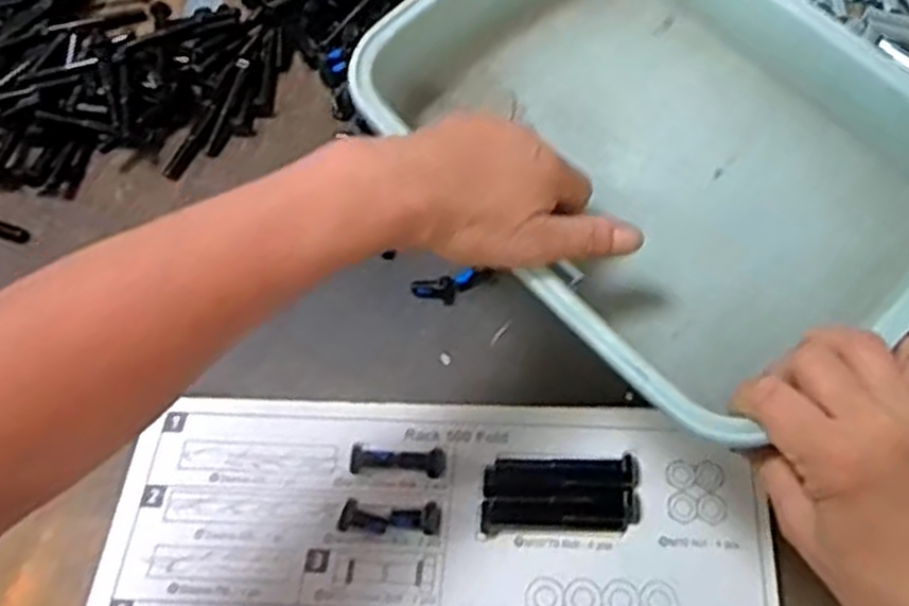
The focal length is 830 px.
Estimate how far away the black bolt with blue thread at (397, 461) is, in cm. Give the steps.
Opposite edges: (349, 459), (446, 463)
Real size ≈ 5.7 cm
Apparent size = √((446 − 349)² + (463 − 459)²) = 97 px
Distance from the camera = focal length × real size ÷ apparent size = 830 × 5.7 ÷ 97 = 48.8 cm
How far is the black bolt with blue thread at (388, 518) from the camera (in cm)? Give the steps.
Opposite edges: (339, 515), (441, 519)
Real size ≈ 5.7 cm
Apparent size = √((441 − 339)² + (519 − 515)²) = 102 px
Distance from the camera = focal length × real size ÷ apparent size = 830 × 5.7 ÷ 102 = 46.4 cm
